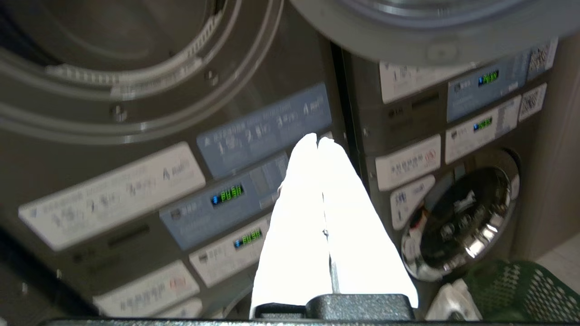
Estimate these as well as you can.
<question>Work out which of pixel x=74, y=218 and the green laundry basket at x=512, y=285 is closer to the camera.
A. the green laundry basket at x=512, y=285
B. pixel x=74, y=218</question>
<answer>B</answer>
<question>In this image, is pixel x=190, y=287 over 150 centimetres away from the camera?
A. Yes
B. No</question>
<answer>B</answer>
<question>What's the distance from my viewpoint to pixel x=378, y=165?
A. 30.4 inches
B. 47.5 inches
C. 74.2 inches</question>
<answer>A</answer>
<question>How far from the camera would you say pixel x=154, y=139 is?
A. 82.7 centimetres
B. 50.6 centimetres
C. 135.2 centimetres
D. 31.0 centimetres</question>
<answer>B</answer>
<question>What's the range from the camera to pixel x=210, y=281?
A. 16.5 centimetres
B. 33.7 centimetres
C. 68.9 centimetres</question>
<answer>C</answer>
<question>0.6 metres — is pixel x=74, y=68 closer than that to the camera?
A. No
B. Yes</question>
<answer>B</answer>
